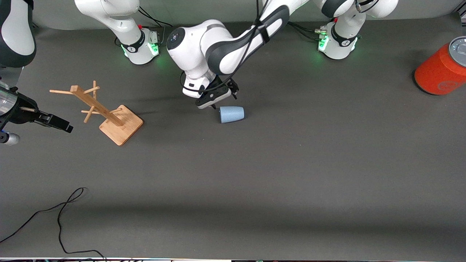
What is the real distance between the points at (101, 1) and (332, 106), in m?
1.081
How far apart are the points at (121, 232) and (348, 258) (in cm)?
90.7
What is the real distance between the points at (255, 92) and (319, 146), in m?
0.395
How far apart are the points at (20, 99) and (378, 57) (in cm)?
144.7
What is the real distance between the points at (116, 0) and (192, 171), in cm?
74.6
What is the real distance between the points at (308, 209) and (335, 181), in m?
0.166
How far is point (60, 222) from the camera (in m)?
1.000
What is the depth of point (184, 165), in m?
1.067
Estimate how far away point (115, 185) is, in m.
1.040
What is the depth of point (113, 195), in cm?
102.6
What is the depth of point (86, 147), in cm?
111.6
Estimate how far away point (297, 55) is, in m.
1.243
